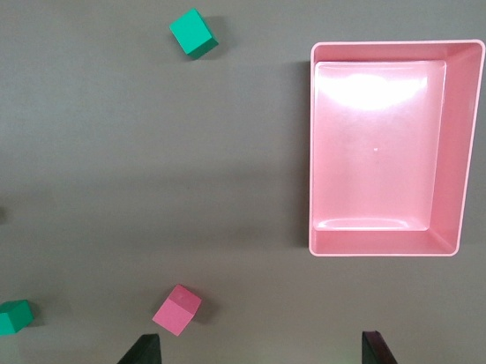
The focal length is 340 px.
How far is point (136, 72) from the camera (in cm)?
58.4
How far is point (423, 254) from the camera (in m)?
0.556
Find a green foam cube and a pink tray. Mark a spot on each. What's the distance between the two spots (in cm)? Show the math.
Green foam cube: pixel (192, 34), depth ≈ 51.9 cm
Pink tray: pixel (394, 105), depth ≈ 58.4 cm
Gap across the image ≈ 34.2 cm
Depth gap = 58.4 - 51.9 = 6.5 cm
Straight-line distance = √(gap across the image² + depth gap²) = √(34.2² + 6.5²) = 34.8 cm
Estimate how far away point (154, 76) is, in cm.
58.5
